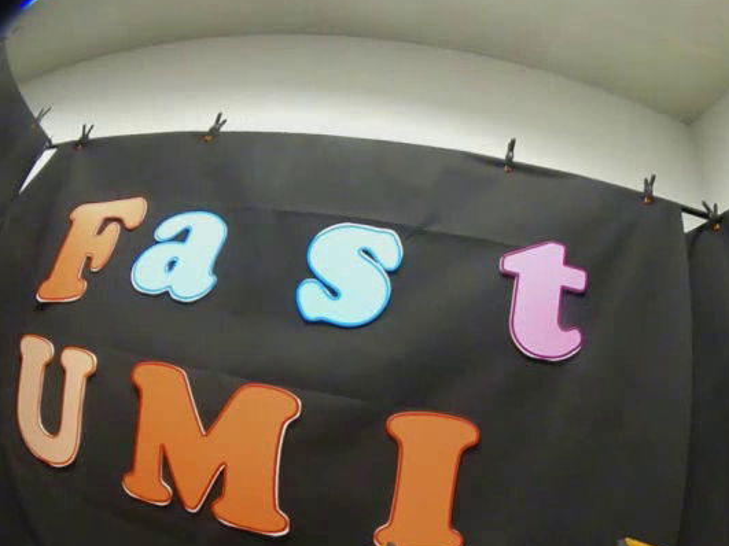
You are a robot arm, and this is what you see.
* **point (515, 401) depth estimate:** 69.1 centimetres.
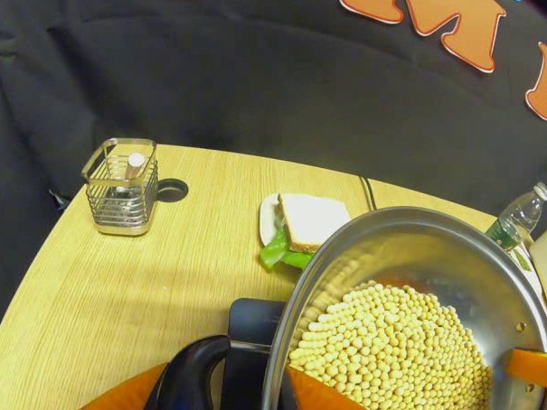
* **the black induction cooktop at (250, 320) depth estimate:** 22.9 centimetres.
